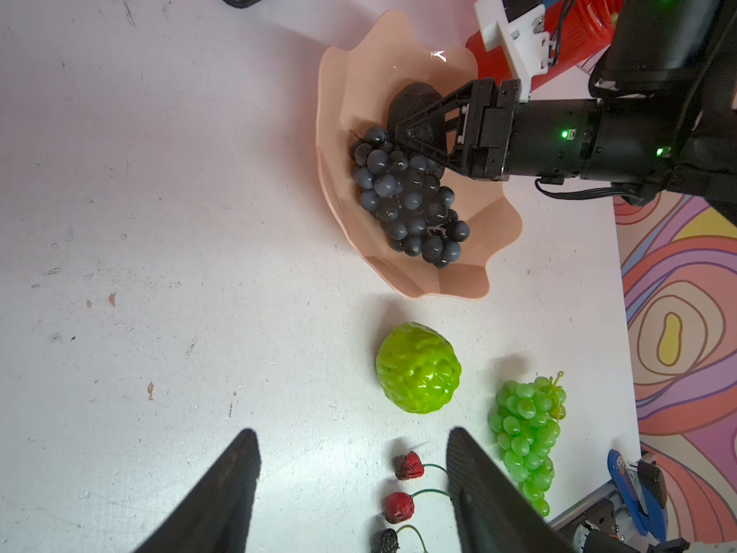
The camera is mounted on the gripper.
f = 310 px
1. I need the approach-axis distance from the fingertips to the dark avocado at (410, 100). Report lengths in cm.
27.3 cm.
2. Quick one: lateral offset from the jaws to the dark avocado at (410, 100)? Report lengths in cm.
Right 6.1 cm.
3. In a straight line, how far is the peach-pink fruit bowl at (386, 62) from the fingertips? Report lengths in cm.
30.1 cm.
